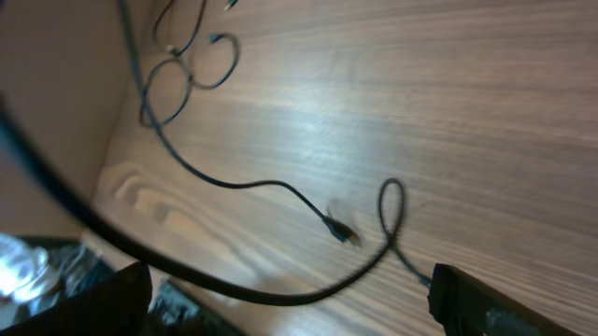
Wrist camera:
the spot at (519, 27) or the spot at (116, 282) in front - the spot at (116, 282)
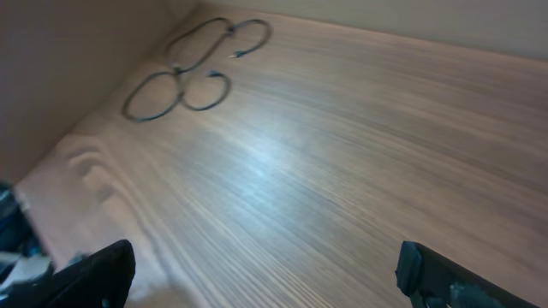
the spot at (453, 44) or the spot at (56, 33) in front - the spot at (453, 44)
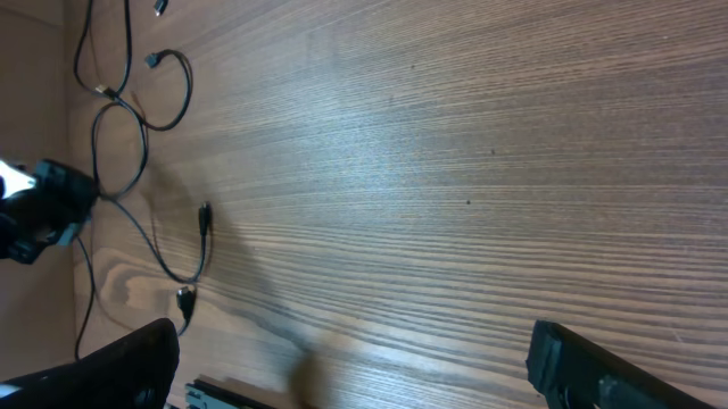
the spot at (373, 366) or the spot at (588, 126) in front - the spot at (588, 126)
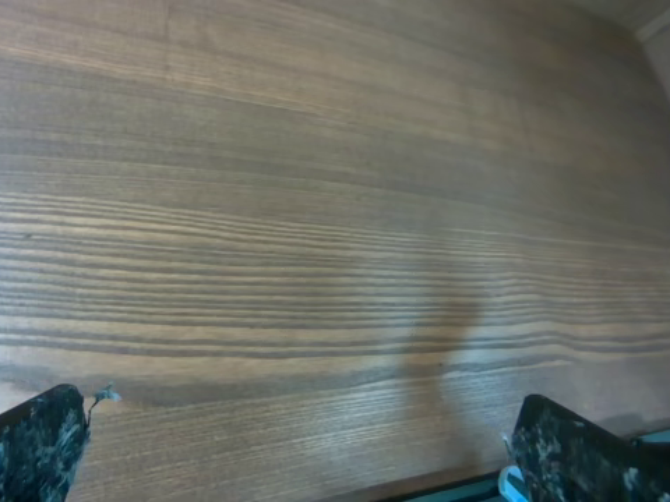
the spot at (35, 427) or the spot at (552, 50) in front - the spot at (35, 427)
